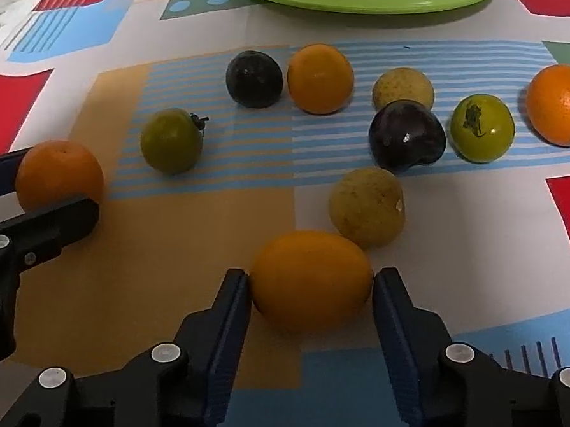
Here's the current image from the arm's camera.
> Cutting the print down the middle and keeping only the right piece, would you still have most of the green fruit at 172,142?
No
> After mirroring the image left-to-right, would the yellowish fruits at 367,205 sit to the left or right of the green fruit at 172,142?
Left
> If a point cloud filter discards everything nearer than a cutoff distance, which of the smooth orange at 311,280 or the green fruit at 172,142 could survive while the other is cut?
The green fruit
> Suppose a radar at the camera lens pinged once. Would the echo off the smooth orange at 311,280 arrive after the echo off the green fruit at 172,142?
No
